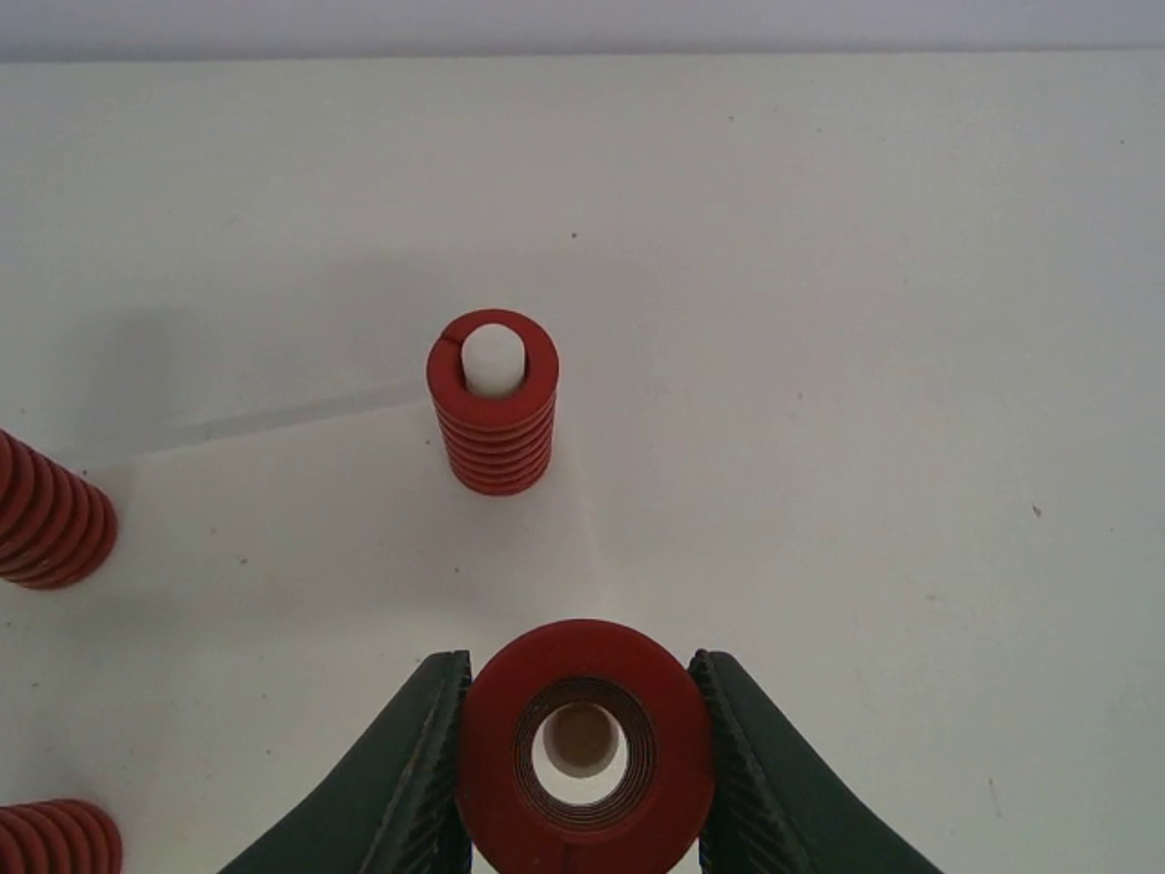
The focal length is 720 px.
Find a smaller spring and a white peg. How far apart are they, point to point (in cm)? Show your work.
Smaller spring: pixel (494, 439), depth ≈ 16.4 cm
White peg: pixel (488, 355), depth ≈ 15.3 cm
Offset in the image plane ≈ 1.8 cm
Depth offset = 16.4 - 15.3 = 1.1 cm
Total distance = √(offset in the image plane² + depth offset²) = √(1.8² + 1.1²) = 2.1 cm
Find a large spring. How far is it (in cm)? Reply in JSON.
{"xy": [587, 652], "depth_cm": 8.6}
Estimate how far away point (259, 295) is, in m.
0.236
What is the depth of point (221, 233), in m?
0.244
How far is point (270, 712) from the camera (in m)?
0.178
